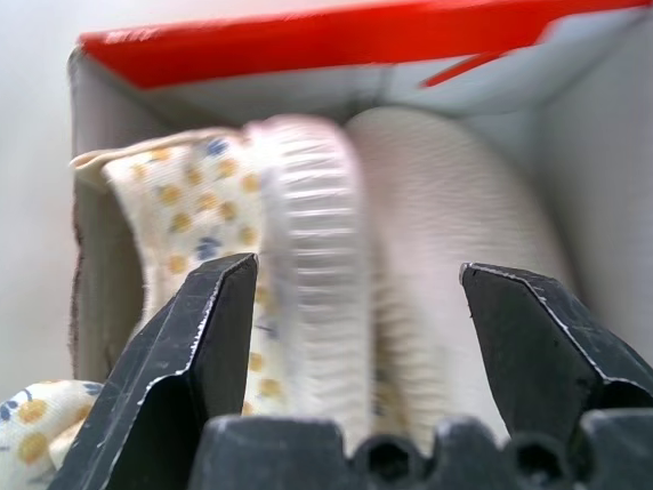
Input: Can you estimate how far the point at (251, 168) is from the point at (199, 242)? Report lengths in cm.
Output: 2.2 cm
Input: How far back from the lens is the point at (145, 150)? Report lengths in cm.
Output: 11.2 cm
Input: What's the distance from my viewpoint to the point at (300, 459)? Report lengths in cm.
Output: 5.3 cm
